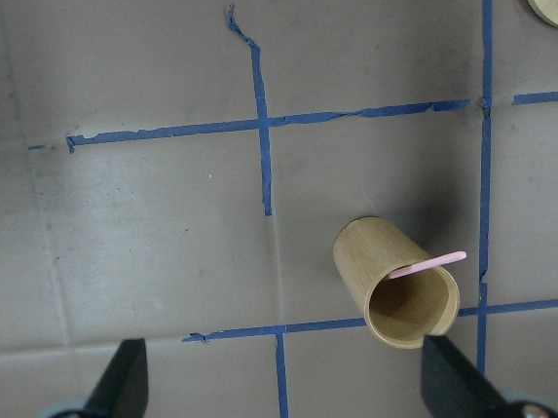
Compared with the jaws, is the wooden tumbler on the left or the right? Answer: Right
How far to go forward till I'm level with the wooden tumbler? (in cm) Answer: Approx. 27.0 centimeters
